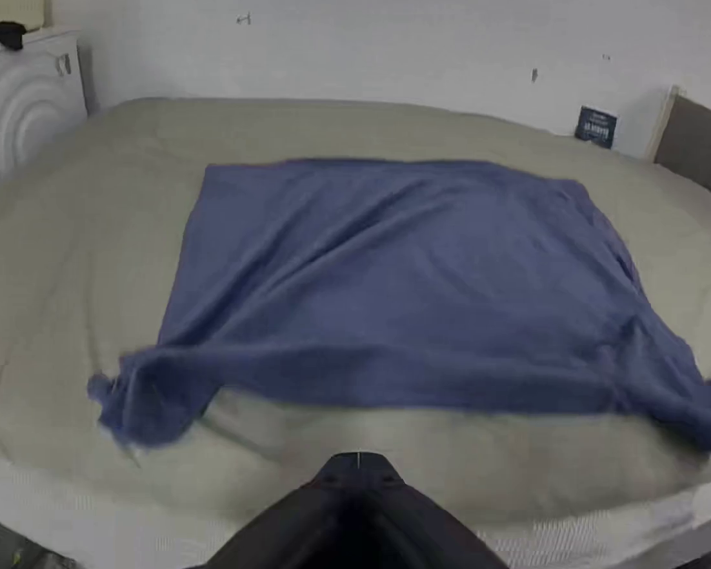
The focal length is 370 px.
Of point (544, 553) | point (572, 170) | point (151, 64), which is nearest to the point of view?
point (544, 553)

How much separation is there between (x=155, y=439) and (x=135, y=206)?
0.353 meters

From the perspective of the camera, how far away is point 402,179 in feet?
1.688

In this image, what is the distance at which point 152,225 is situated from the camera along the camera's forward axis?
39.9cm

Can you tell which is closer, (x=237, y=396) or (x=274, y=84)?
(x=237, y=396)

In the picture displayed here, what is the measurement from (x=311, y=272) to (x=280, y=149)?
1.215 feet

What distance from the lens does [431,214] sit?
44.8 centimetres

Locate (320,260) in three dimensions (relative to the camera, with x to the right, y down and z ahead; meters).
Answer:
(-0.033, -0.023, 0.347)

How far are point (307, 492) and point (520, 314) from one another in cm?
29.1

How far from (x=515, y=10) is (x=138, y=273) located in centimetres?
130.2

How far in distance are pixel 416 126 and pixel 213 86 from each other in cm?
76.6

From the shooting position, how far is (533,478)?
20.5 centimetres

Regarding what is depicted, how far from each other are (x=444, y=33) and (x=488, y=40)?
14.8 centimetres

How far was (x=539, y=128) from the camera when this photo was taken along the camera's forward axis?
1.167 meters

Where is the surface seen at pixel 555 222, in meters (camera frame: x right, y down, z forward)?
(0.283, -0.090, 0.465)

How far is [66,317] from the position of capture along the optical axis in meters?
0.279

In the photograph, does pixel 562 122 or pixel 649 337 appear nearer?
pixel 649 337

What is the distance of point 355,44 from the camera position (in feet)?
3.377

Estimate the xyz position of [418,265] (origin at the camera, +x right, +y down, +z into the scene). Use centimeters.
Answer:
(6.3, -1.9, 36.1)

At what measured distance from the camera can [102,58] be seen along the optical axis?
99.8 cm

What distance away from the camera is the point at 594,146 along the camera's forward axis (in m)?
1.031

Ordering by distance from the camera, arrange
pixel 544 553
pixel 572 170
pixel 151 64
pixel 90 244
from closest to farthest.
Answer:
pixel 544 553 → pixel 90 244 → pixel 572 170 → pixel 151 64
